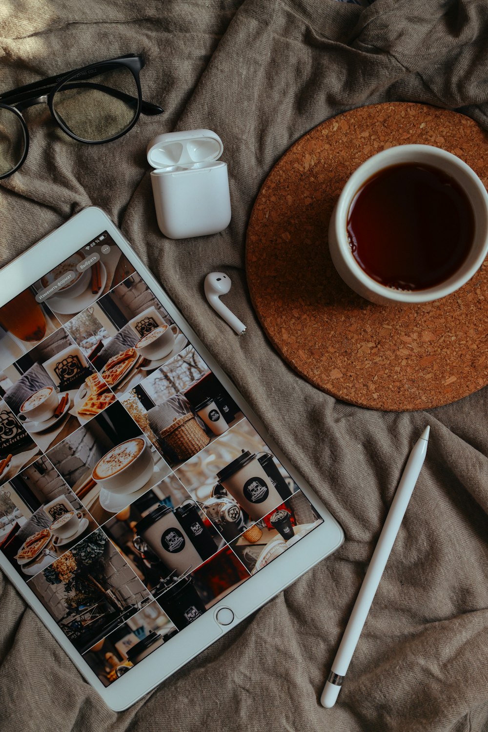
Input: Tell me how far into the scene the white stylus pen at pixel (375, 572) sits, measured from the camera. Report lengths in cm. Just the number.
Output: 39.4
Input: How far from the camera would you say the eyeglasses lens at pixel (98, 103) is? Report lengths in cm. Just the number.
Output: 39.0
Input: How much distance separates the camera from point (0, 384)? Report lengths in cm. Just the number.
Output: 38.4
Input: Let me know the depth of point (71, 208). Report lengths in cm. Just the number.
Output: 39.7
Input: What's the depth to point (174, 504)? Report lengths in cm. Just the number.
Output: 38.9
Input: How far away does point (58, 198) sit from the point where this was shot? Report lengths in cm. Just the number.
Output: 39.2
